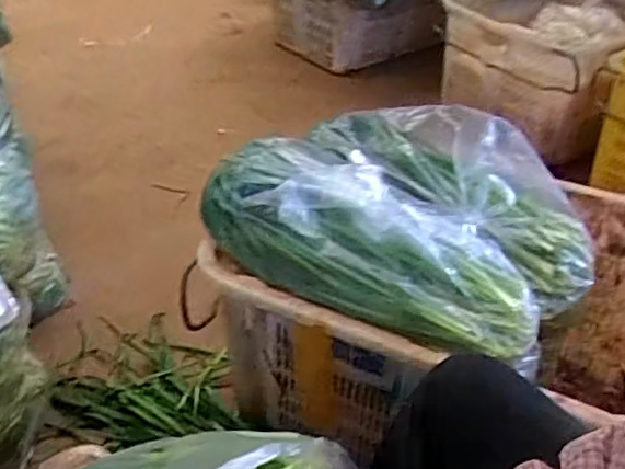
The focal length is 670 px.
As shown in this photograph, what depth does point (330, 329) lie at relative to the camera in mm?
799

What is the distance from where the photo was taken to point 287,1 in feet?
7.15

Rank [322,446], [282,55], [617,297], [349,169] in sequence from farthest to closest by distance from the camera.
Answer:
1. [282,55]
2. [617,297]
3. [349,169]
4. [322,446]

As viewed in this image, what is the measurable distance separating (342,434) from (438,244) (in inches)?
12.28

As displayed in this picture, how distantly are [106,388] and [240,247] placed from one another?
43.9 centimetres

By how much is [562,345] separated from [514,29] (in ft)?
2.88

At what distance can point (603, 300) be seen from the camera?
108.1cm

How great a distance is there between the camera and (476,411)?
0.70 meters

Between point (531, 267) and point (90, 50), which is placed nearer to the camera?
point (531, 267)

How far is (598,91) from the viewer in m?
1.53

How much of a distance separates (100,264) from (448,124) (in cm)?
76.6

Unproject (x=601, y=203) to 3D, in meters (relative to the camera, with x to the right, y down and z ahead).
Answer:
(0.444, -0.048, 1.025)

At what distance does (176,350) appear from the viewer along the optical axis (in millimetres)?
1202

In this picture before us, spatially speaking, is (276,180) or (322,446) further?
(276,180)

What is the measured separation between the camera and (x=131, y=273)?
1.38 m

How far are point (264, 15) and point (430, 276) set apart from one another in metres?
1.72

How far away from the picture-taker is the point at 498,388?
685 millimetres

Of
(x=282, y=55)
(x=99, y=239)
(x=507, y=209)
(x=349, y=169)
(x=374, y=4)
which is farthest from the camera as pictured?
(x=282, y=55)

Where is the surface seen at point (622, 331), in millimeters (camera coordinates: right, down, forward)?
(511, 160, 1100)

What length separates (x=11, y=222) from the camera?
909 mm

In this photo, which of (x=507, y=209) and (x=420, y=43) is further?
(x=420, y=43)

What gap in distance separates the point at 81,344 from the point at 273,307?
546 millimetres

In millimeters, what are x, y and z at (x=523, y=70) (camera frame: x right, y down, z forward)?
(479, -371, 1512)
